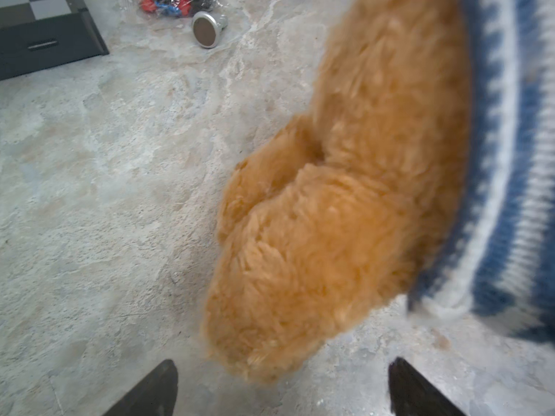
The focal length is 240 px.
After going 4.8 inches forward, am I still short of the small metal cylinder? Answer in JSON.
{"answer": true}
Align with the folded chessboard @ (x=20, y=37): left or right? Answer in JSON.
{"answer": "left"}
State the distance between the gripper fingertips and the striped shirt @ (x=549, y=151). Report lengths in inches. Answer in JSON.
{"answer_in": 3.8}
